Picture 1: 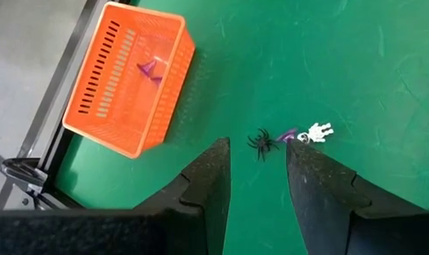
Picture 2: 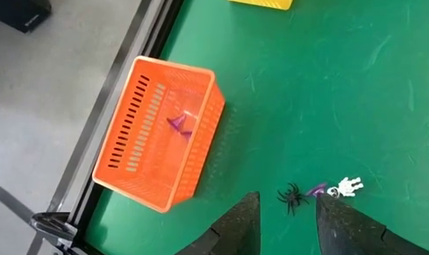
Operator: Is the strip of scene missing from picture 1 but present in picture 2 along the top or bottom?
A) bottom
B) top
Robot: B)
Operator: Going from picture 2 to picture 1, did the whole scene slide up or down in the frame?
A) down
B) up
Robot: B)
